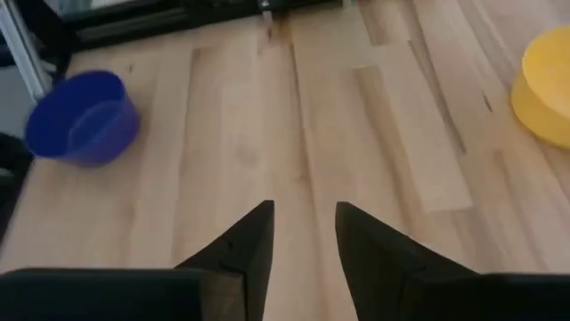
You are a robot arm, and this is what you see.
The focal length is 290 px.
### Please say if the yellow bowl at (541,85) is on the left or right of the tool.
right

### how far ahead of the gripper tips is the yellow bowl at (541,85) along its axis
6.4 inches

